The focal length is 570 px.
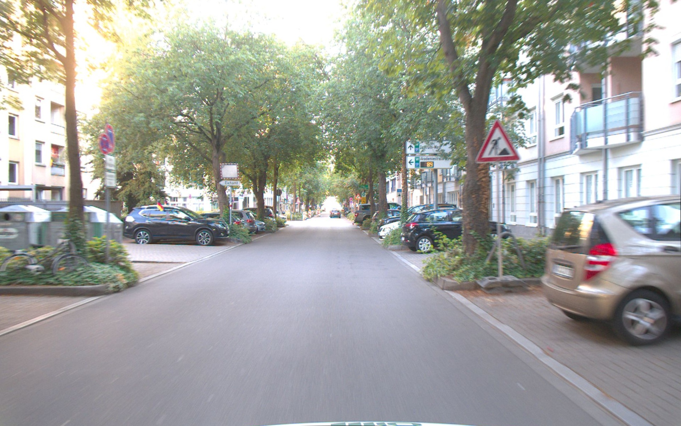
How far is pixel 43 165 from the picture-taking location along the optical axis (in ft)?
126

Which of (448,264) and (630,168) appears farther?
(630,168)

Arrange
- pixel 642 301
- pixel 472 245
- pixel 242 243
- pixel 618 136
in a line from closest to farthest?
pixel 642 301
pixel 472 245
pixel 618 136
pixel 242 243

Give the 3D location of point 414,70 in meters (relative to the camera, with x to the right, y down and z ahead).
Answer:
(1.45, -2.82, 12.21)

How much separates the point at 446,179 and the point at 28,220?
30.8 m

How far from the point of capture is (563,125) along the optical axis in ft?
75.6

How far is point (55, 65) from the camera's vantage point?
505 inches

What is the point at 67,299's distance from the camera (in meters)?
10.4

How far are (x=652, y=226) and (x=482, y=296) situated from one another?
155 inches

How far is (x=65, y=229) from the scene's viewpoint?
13995 millimetres

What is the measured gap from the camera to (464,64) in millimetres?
10516

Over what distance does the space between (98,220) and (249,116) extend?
1486 cm

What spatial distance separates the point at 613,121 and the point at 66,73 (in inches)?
589

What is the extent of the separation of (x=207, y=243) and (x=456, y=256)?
15828 mm

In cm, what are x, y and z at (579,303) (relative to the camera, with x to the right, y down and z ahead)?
(275, 106, 675)

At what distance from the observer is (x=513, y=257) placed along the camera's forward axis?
12.4 metres

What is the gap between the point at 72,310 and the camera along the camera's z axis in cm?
945

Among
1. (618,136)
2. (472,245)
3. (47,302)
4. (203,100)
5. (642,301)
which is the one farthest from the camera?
(203,100)

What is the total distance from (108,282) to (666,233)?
31.5 ft

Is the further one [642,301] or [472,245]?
[472,245]

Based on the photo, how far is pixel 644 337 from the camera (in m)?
6.26

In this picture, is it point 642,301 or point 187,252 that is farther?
point 187,252

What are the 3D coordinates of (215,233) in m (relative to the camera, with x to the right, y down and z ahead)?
(-5.85, 1.04, 25.60)
